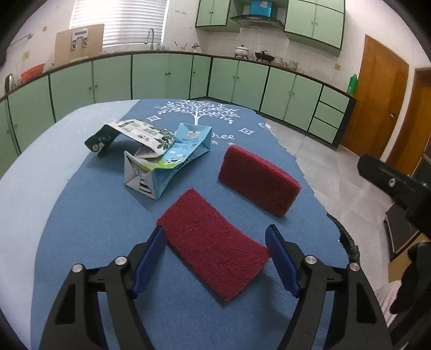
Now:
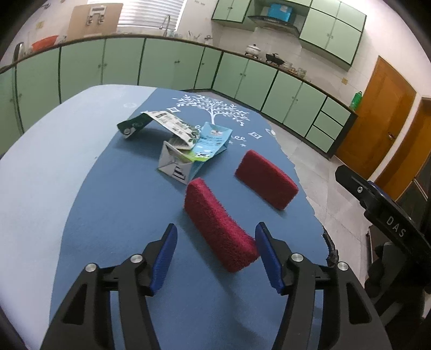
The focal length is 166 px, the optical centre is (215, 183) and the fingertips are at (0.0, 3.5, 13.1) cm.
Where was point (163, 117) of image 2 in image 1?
[129, 125]
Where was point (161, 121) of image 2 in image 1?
[125, 130]
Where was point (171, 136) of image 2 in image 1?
[139, 145]
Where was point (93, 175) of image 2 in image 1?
[63, 198]
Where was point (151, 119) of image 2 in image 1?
[116, 130]
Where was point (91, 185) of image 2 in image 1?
[61, 209]
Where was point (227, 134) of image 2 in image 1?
[205, 133]
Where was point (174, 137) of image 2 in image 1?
[142, 146]
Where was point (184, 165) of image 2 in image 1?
[146, 176]
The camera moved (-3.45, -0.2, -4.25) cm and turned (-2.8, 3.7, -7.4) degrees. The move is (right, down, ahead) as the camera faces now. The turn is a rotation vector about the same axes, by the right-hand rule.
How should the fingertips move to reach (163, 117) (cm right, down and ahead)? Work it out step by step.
Match in image 1: (129, 125)
Lens distortion: too large to triangulate
Depth by eye ≈ 20.6 cm
Right of the camera ≈ -7.1 cm
Down from the camera ≈ -9.0 cm
From the fingertips = (right, down, depth) − fingertips = (-7.1, -9.0, 20.6) − (0.0, 3.5, 13.1) = (-7.1, -12.5, 7.5) cm
Between the fingers? no
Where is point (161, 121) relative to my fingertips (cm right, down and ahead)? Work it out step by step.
Match in image 1: (125, 130)
Lens distortion: too large to triangulate
Depth by eye ≈ 19.5 cm
Right of the camera ≈ -6.9 cm
Down from the camera ≈ -8.0 cm
From the fingertips = (right, down, depth) − fingertips = (-6.9, -8.0, 19.5) − (0.0, 3.5, 13.1) = (-6.9, -11.5, 6.4) cm
Between the fingers? no
